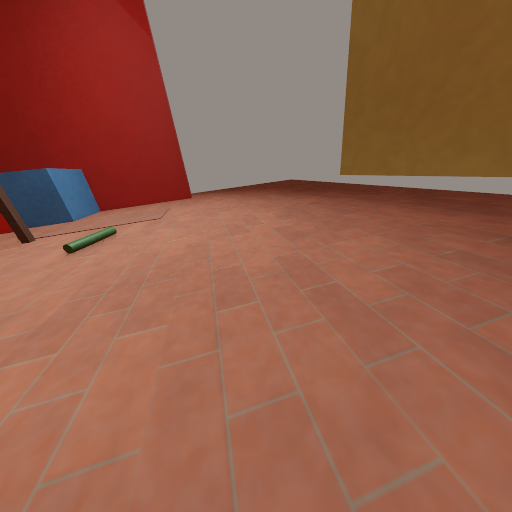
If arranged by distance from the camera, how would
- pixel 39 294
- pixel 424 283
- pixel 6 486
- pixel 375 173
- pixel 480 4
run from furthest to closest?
pixel 375 173
pixel 480 4
pixel 39 294
pixel 424 283
pixel 6 486

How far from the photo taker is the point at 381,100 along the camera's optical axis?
12.190 ft

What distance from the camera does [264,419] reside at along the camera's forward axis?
1.281 ft

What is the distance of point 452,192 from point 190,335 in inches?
109.96

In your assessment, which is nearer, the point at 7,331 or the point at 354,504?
the point at 354,504

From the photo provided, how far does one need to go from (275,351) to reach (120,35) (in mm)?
4999

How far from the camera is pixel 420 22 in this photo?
2.891 metres

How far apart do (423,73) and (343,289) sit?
14.412 ft

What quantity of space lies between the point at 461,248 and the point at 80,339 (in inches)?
65.42

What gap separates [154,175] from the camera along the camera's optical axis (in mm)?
3836

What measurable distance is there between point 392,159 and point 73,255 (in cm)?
507.4

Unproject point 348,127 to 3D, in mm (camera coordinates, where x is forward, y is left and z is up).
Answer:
(4636, -2259, 3139)

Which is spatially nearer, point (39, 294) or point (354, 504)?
point (354, 504)

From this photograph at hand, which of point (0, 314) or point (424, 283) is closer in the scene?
point (424, 283)

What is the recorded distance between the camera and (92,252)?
4.942 ft

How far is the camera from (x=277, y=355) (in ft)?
1.698

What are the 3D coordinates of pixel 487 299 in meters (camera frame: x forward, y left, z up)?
(0.614, -0.749, -0.141)

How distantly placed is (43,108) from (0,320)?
4245 millimetres

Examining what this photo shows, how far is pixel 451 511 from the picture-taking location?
26.9 centimetres

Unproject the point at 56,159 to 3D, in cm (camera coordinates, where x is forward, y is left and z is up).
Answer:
(337.1, 354.4, 171.4)

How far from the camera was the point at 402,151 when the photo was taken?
11.590ft

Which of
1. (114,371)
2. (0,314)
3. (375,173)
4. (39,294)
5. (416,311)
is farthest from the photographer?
(375,173)

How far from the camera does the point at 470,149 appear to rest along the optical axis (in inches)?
104.32
